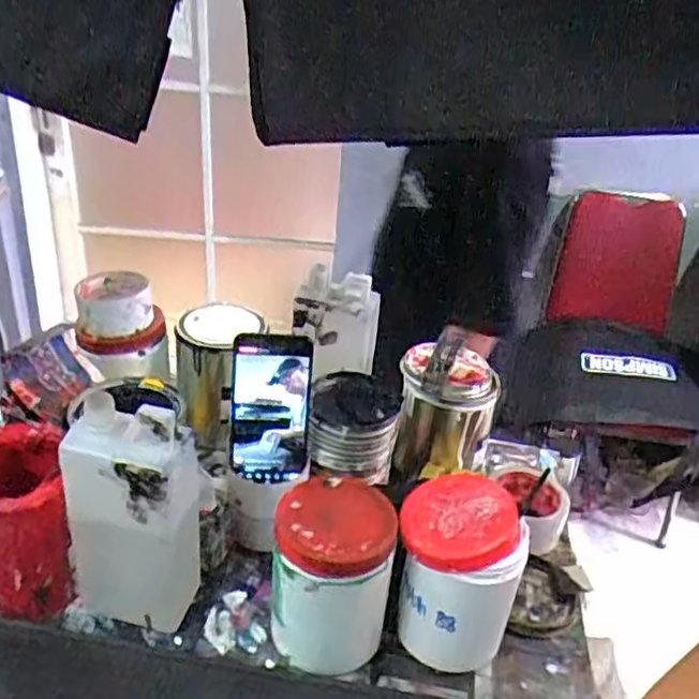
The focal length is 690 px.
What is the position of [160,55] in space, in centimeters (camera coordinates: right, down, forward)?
(-12.9, -20.0, 46.9)

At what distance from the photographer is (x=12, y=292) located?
208.3 cm

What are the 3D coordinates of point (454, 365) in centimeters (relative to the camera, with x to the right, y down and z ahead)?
(12.1, 1.8, 79.7)

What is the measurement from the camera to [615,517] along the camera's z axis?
201.7 centimetres

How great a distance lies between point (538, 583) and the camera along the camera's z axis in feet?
2.381

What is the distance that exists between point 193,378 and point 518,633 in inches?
17.80

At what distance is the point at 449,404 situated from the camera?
0.762 m

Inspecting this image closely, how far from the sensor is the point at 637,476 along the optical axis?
206.7 cm

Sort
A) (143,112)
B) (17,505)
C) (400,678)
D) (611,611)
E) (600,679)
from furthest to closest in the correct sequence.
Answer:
1. (611,611)
2. (600,679)
3. (400,678)
4. (17,505)
5. (143,112)

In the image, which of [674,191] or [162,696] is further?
[674,191]

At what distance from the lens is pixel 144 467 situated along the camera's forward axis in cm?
52.9

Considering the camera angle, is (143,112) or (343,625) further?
(343,625)

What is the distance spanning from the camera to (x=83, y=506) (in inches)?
22.31

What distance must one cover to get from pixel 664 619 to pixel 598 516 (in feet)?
1.034

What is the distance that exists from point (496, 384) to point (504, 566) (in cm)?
26.9

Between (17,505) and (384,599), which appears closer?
(17,505)

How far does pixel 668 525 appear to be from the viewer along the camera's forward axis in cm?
203.4

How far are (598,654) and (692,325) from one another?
5.125ft

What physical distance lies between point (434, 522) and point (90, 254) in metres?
1.995

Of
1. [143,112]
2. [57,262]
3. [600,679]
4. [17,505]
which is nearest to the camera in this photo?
[143,112]

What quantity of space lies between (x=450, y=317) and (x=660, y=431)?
2.309 feet

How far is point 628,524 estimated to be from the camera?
6.573 feet

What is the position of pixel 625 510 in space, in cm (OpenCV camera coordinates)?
(81.7, 47.7, 204.0)
